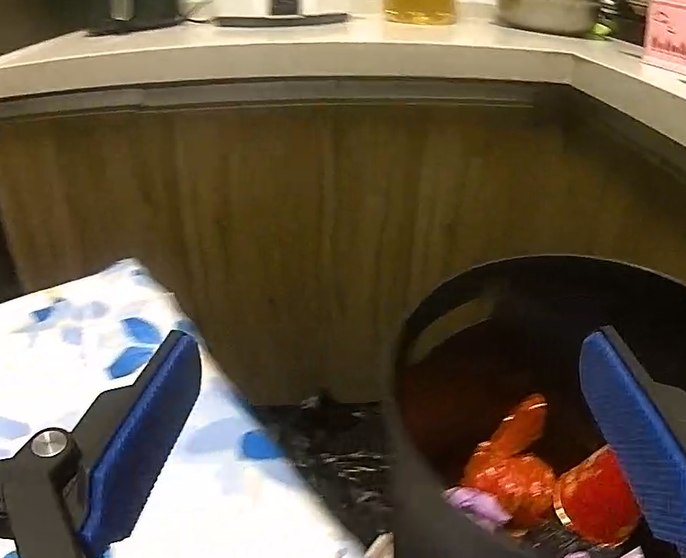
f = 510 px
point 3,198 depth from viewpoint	74 cm.
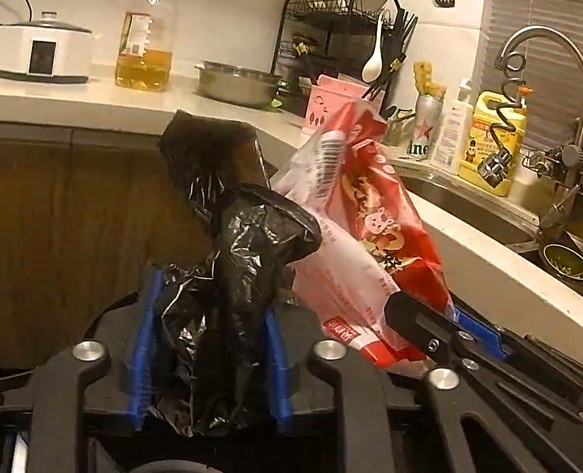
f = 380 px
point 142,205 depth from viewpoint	73 cm.
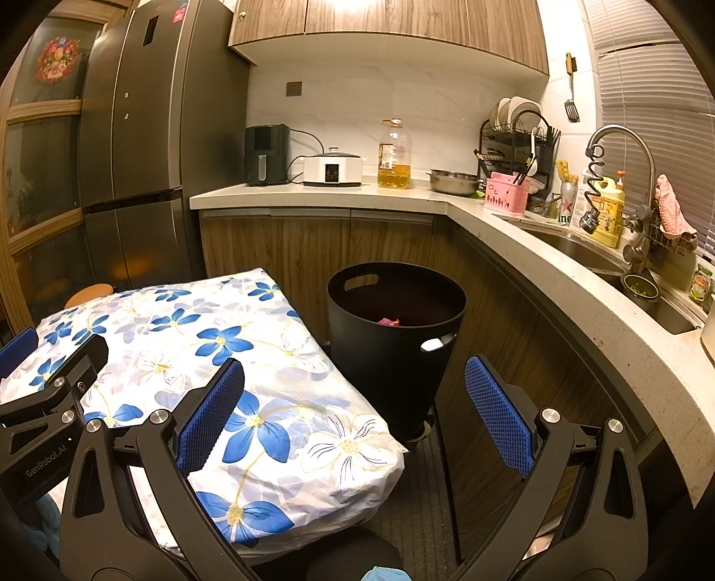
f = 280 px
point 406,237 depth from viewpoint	96 cm.
